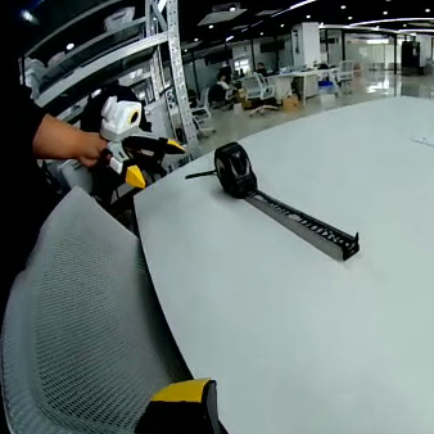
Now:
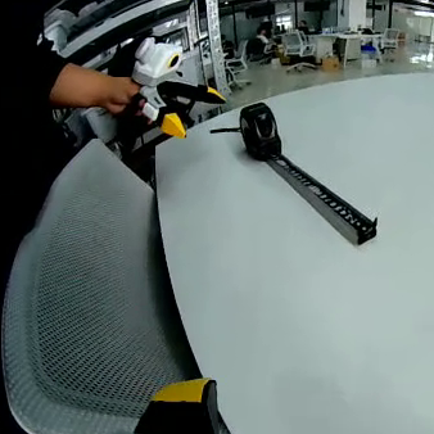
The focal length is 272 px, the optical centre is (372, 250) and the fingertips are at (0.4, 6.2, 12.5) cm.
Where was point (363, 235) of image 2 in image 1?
[347, 251]
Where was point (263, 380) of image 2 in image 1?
[267, 394]
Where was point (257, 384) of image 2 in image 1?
[261, 399]
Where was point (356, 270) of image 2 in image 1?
[343, 285]
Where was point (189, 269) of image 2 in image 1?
[181, 301]
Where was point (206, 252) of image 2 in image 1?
[196, 285]
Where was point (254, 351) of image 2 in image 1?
[255, 367]
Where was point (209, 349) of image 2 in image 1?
[210, 373]
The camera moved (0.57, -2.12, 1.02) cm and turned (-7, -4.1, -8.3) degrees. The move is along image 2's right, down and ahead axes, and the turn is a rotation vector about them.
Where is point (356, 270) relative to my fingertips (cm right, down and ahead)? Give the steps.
Same point in image 1: (343, 285)
Lens distortion: small
Without the rotation = (343, 285) rotated by (7, 4.1, 8.3) degrees = (360, 248)
Parallax in y = 248 - 270 = -22 px
Pixels from centre = 248 - 250 = -2 px
Depth = (focal length * move down - pixels from centre * move ahead) / parallax = (272 * (-2.12) - (-2) * 1.02) / (-22) = (-576.64 - (-2.04)) / (-22) = -574.6 / (-22) = 26.1 cm
Right of the camera = (x - centre x) * depth / focal length = (356 - 372) * 26.1 / 272 = -1.5 cm
Down from the camera = (y - centre y) * depth / focal length = (270 - 250) * 26.1 / 272 = 1.9 cm
Offset = (right, down, depth) - fingertips = (-1.5, 1.9, 26.1) - (0.4, 6.2, 12.5) = (-1.9, -4.3, 13.6) cm
Between the fingers? no
